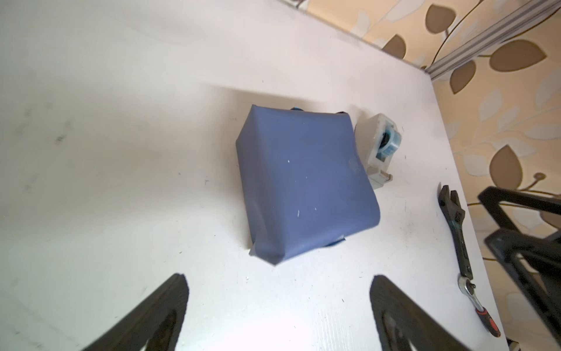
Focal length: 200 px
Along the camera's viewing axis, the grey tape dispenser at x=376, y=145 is 32.6 cm out.
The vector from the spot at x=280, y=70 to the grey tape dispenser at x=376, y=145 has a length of 19.6 cm.
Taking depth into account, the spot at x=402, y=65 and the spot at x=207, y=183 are 59.9 cm apart.
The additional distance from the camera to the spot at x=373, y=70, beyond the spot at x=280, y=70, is 13.8 cm.
